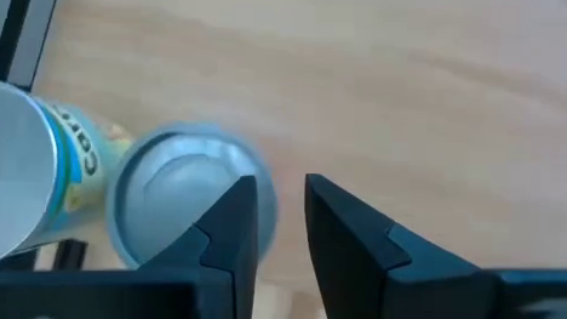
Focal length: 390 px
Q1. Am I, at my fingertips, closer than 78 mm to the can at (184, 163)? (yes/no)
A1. Yes

